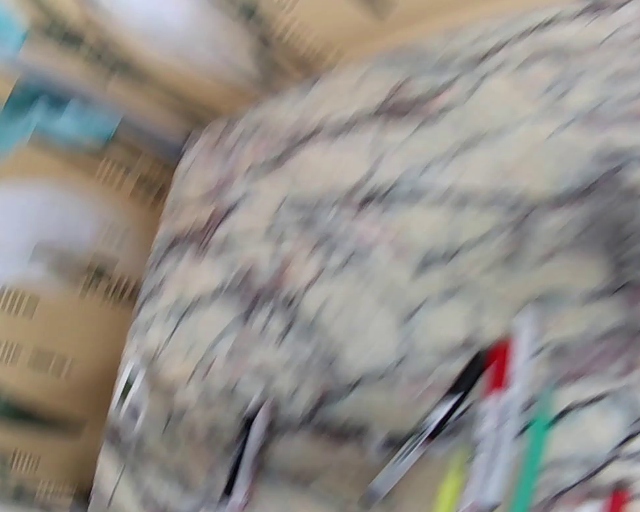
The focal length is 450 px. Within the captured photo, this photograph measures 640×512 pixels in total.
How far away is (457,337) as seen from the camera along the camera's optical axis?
0.331 metres

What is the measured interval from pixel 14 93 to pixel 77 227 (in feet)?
0.927

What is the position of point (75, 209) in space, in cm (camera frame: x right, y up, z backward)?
(-41.9, 8.8, -68.6)

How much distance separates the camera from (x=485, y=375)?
303mm

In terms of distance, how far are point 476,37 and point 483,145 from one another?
0.490 ft

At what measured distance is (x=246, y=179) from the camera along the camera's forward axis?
0.602 metres

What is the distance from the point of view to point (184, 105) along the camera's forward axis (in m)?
0.740

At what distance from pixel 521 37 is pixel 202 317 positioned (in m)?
0.514

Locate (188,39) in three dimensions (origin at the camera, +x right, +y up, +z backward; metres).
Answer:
(-0.178, 0.323, -0.575)

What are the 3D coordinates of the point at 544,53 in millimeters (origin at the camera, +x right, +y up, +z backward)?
(233, 202, -357)

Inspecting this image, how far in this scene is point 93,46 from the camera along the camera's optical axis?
23.26 inches

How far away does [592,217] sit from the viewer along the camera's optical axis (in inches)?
11.30

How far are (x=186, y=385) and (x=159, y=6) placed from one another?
1.688 feet

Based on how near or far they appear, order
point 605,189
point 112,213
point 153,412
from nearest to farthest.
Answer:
point 605,189
point 153,412
point 112,213

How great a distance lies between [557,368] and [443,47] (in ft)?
1.184

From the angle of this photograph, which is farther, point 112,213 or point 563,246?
point 112,213

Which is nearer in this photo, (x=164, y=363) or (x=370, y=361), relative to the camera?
(x=370, y=361)

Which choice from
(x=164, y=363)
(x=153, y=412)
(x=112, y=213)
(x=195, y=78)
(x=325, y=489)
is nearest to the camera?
(x=325, y=489)

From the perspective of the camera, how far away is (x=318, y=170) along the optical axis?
1.678 feet

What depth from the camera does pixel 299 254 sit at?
0.479 metres

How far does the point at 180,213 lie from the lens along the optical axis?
696 mm

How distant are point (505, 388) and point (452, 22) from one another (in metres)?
0.406

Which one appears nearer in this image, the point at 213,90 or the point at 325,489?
the point at 325,489
